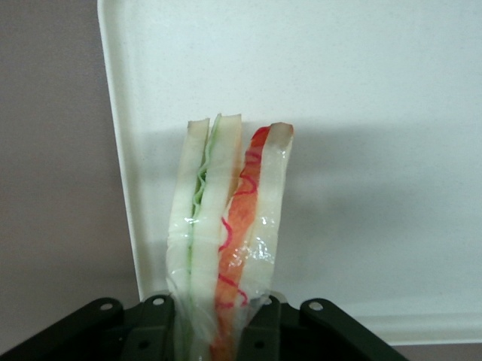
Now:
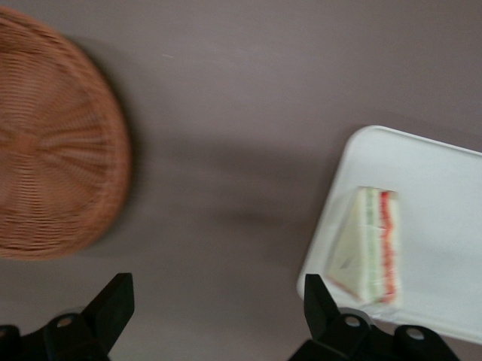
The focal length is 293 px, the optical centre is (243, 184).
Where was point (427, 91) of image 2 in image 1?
out of view
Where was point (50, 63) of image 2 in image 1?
out of view
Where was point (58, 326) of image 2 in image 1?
on the gripper
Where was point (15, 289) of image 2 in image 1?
out of view
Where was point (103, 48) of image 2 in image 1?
out of view
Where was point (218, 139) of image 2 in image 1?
out of view
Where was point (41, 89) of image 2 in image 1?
out of view
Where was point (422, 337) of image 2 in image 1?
on the gripper
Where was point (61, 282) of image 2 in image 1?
out of view
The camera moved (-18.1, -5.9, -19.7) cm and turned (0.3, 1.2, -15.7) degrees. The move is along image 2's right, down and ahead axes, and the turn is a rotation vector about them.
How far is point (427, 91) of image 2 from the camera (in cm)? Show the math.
Match in image 1: out of view, so can't triangulate
Estimated depth ≈ 34.7 cm
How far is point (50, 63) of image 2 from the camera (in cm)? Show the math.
Match in image 1: out of view, so can't triangulate
Estimated depth ≈ 34.4 cm
